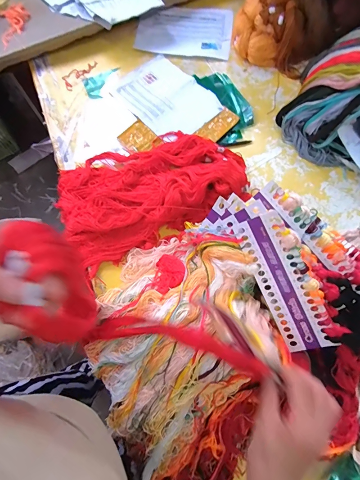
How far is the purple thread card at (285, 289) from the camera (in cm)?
47.9
